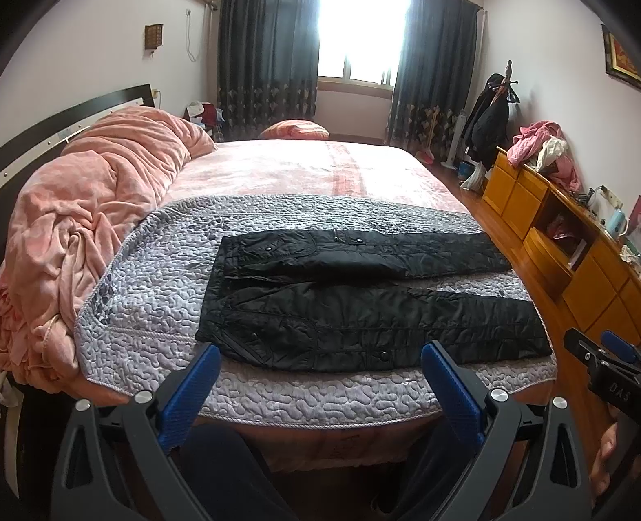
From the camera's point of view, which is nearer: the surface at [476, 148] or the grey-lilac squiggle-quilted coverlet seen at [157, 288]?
The grey-lilac squiggle-quilted coverlet seen at [157, 288]
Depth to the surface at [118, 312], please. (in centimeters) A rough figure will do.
46 centimeters
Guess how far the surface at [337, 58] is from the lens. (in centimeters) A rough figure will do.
254 centimeters
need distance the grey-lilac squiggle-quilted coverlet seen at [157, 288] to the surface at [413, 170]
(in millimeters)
1408 millimeters
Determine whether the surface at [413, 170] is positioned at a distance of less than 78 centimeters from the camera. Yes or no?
No
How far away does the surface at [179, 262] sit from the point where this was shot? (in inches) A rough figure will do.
24 inches
